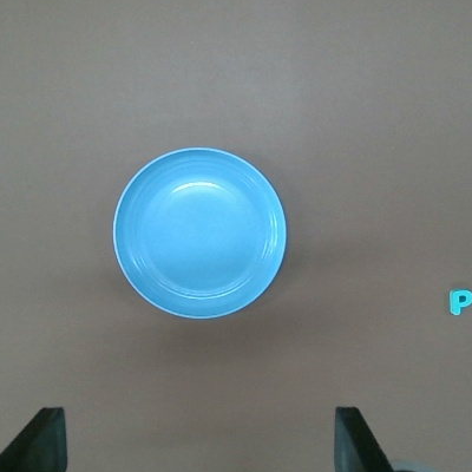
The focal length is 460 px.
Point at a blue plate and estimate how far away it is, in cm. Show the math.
Location: (198, 221)
Opposite edges: (113, 233), (284, 233)
Size in pixels = 284 - 113 = 171 px
Physical size ≈ 19.5 cm
Depth = focal length · physical size / size in pixels = 460 · 19.5 / 171 = 52.5 cm
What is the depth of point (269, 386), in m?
0.578
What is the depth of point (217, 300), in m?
0.544
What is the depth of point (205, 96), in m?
0.519
